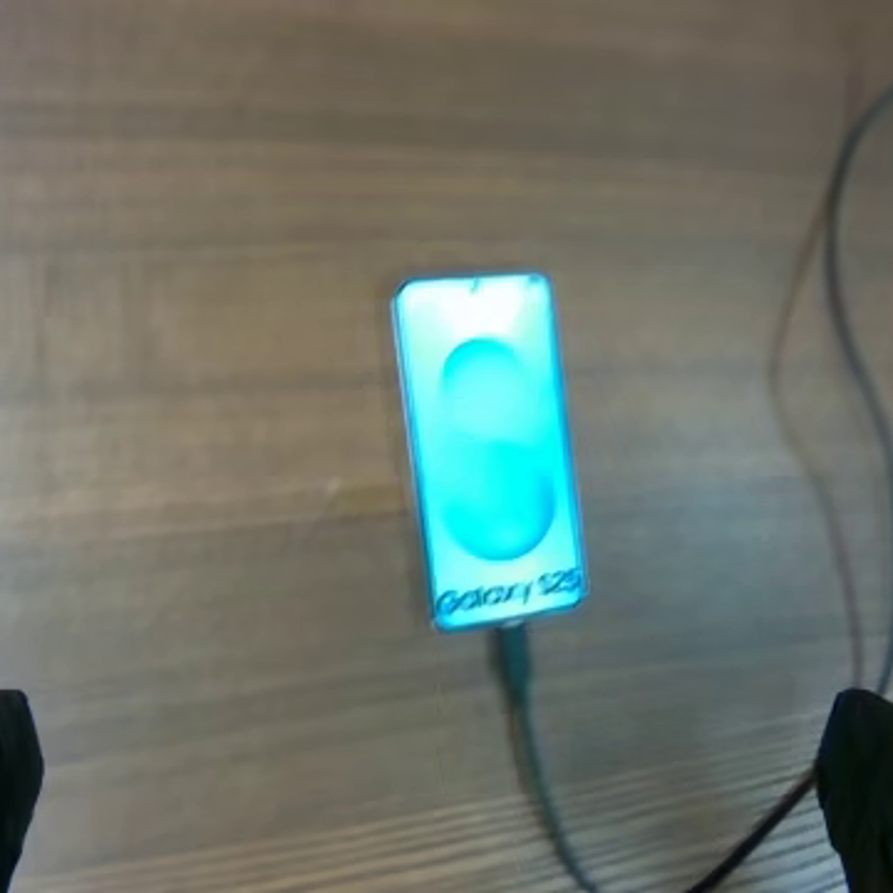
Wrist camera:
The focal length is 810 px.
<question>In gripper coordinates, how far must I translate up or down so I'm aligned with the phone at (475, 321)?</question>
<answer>2.9 cm down.</answer>
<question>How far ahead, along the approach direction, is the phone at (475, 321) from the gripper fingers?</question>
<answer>25.7 cm.</answer>
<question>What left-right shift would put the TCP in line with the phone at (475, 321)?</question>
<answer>1.7 cm right.</answer>
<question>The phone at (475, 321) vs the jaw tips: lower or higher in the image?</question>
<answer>Higher.</answer>
